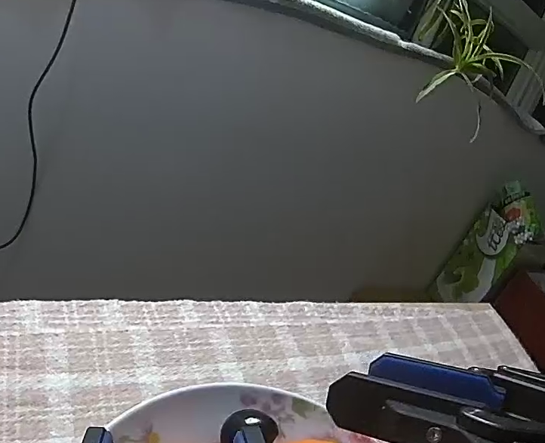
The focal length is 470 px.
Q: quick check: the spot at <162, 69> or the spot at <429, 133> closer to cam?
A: the spot at <162, 69>
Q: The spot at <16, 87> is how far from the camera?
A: roughly 39.3 centimetres
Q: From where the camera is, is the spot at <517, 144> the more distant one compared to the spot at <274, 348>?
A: yes
